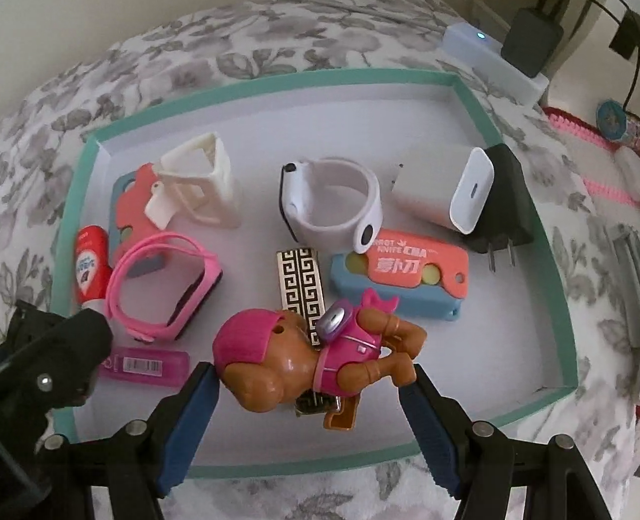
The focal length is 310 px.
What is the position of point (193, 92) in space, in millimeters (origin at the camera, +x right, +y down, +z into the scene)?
(-110, -153, 229)

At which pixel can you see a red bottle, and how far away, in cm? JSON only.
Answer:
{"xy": [91, 265], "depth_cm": 14.9}

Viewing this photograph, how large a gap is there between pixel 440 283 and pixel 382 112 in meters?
0.141

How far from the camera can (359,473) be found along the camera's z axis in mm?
131

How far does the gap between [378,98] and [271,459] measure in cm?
25.3

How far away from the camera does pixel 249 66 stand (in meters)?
0.237

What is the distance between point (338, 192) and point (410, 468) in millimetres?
165

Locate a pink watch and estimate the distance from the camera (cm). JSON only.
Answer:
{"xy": [160, 283], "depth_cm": 16.6}

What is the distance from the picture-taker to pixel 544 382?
14.2 cm

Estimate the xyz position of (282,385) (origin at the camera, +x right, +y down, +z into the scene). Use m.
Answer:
(-0.013, 0.042, 0.097)

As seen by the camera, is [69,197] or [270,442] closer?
[270,442]

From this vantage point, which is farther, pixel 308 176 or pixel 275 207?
pixel 275 207

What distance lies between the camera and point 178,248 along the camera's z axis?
14.5 cm

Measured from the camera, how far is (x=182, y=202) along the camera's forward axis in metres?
0.156

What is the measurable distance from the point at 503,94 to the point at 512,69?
0.100ft

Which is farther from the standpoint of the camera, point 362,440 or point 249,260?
point 249,260

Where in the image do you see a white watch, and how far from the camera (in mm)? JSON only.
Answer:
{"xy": [330, 208], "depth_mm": 181}

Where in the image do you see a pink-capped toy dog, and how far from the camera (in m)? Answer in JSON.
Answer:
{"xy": [300, 358], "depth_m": 0.103}

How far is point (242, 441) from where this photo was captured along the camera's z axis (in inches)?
5.35

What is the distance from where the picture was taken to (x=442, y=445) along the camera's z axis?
0.218 feet

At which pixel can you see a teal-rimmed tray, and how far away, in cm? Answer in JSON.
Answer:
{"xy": [565, 333], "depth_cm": 13.0}

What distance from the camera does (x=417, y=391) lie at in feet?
0.297
